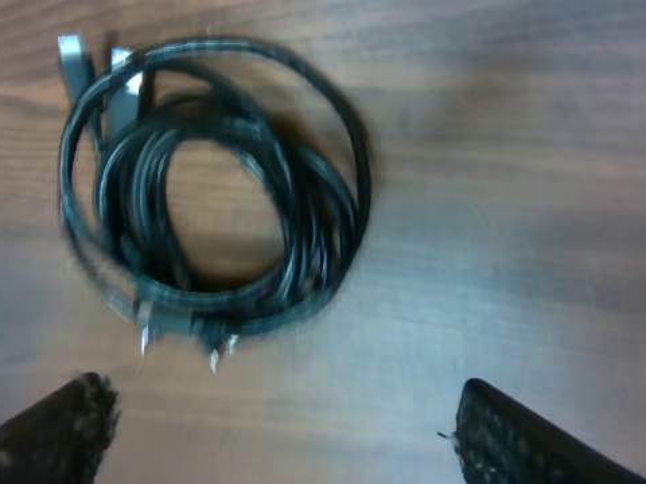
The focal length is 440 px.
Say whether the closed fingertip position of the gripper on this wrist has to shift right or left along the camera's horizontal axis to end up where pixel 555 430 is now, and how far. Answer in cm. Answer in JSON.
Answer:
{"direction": "right", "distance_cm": 4.4}

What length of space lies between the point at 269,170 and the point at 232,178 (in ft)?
0.081

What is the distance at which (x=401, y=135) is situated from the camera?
156mm

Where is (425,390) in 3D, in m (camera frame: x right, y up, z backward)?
(0.046, -0.067, -0.200)

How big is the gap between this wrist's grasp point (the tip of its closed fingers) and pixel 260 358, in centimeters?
12.9

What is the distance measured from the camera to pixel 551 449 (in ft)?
0.217

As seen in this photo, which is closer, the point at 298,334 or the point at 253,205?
the point at 253,205

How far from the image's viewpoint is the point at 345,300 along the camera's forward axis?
191mm

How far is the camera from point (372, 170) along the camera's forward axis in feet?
0.539

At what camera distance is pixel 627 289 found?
0.159 meters

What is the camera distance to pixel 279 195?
16.7 cm

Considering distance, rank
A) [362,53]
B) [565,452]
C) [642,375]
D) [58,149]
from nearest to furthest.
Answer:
[565,452], [362,53], [642,375], [58,149]

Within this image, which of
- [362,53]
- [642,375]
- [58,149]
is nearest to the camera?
[362,53]

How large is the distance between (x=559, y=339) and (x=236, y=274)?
5.32 inches

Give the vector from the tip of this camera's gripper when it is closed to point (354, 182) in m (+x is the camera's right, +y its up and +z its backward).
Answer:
(0.019, 0.057, -0.073)

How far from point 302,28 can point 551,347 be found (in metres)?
0.151

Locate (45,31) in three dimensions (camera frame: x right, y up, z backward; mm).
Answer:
(-118, 90, -175)

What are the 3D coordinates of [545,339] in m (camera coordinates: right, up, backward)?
(0.086, -0.038, -0.175)

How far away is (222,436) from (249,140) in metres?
0.180

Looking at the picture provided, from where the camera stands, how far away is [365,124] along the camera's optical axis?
0.158 meters

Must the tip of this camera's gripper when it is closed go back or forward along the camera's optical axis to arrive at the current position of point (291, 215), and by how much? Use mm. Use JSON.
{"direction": "forward", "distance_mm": 72}

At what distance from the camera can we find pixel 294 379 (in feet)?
0.717

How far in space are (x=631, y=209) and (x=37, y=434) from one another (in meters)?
0.172

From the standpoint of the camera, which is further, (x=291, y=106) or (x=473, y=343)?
(x=473, y=343)

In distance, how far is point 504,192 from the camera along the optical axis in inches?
6.13

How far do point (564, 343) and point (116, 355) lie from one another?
229 mm

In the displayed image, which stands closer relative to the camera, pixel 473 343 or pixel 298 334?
pixel 473 343
